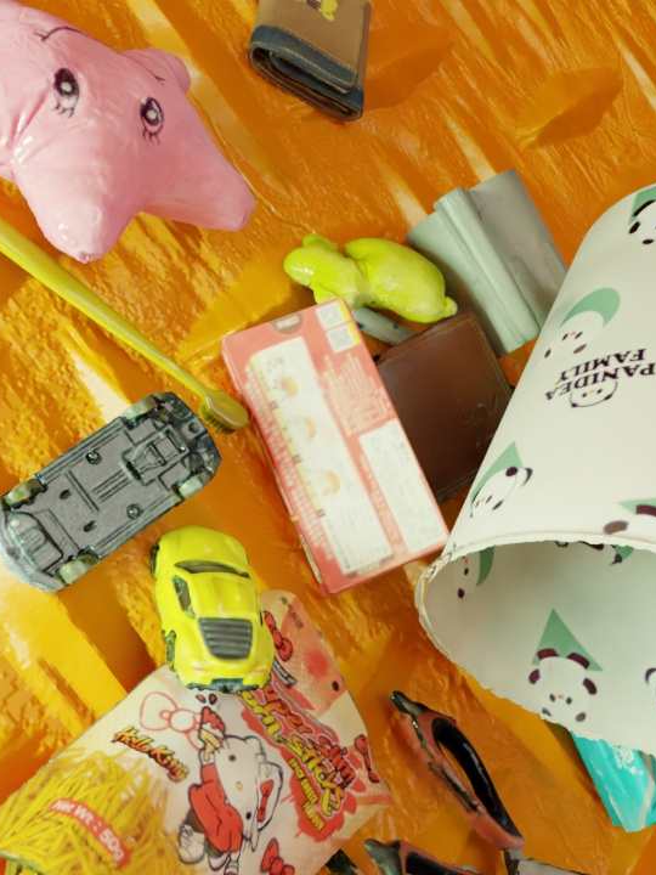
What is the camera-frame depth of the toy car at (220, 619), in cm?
52.4
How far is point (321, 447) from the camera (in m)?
0.60
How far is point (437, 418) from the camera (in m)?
0.66
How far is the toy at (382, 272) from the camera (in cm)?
68.6
